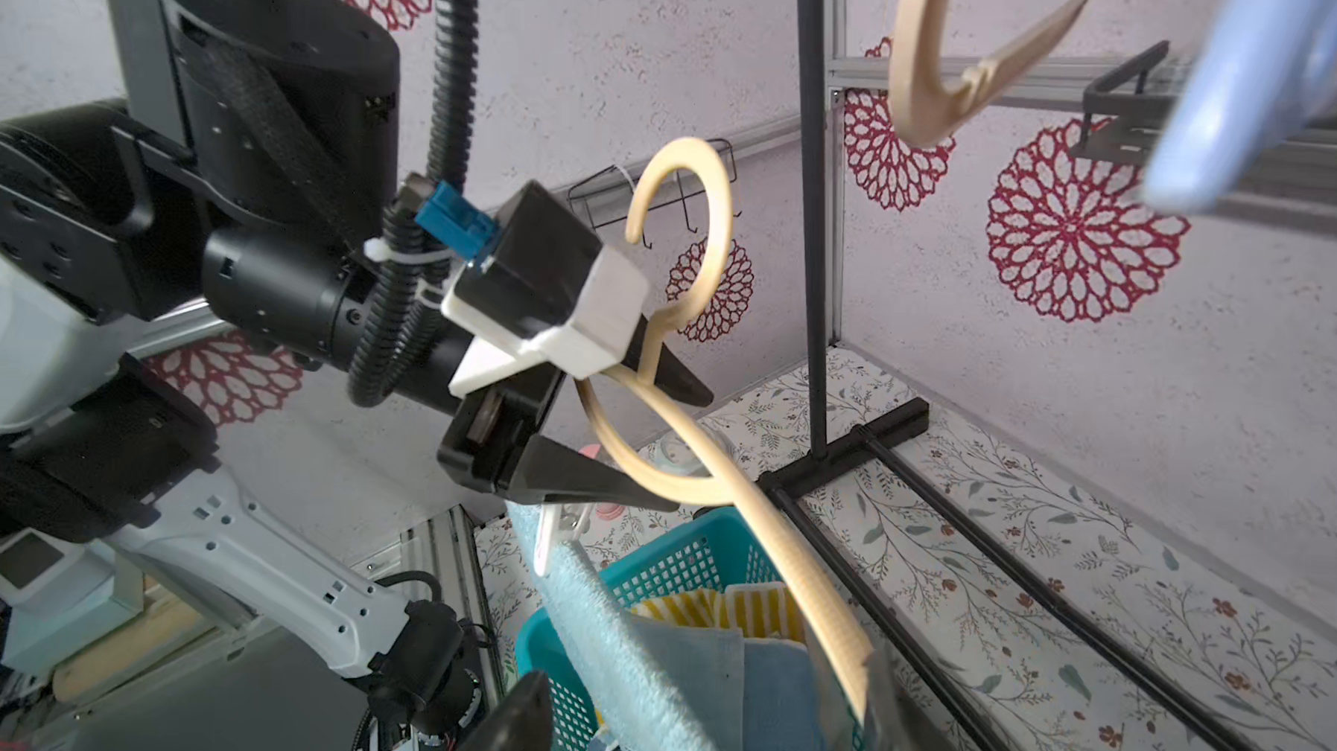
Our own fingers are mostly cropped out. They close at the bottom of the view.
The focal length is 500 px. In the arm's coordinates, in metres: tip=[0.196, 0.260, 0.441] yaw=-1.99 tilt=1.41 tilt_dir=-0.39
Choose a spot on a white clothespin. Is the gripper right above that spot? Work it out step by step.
White clothespin: pixel (560, 523)
Going straight down, the gripper lands: below the image
Offset right in the image ≈ -0.092 m
Offset up in the image ≈ 0.129 m
Image right, in the arm's axes = (cos(yaw), sin(yaw)) = (cos(-1.99), sin(-1.99)) = (-0.407, -0.913)
Image up, in the arm's axes = (-sin(yaw), cos(yaw)) = (0.913, -0.407)
Move = offset right · image right + offset up · image up = -0.092 · (-0.407, -0.913) + 0.129 · (0.913, -0.407) = (0.155, 0.031) m
Goal = tip + move = (0.196, 0.260) + (0.155, 0.031) = (0.351, 0.291) m
Length of the move = √(0.155² + 0.031²) = 0.158 m
Lined up (within 0.02 m)? 0.158 ≥ 0.02, so no
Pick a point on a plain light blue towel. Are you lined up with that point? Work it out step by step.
Plain light blue towel: pixel (657, 679)
Going straight down, the gripper lands: below the image
Offset right in the image ≈ -0.040 m
Offset up in the image ≈ 0.061 m
Image right, in the arm's axes = (cos(yaw), sin(yaw)) = (cos(-1.99), sin(-1.99)) = (-0.407, -0.913)
Image up, in the arm's axes = (-sin(yaw), cos(yaw)) = (0.913, -0.407)
Move = offset right · image right + offset up · image up = -0.040 · (-0.407, -0.913) + 0.061 · (0.913, -0.407) = (0.072, 0.012) m
Goal = tip + move = (0.196, 0.260) + (0.072, 0.012) = (0.268, 0.272) m
Length of the move = √(0.072² + 0.012²) = 0.073 m
Lined up (within 0.02 m)? 0.073 ≥ 0.02, so no
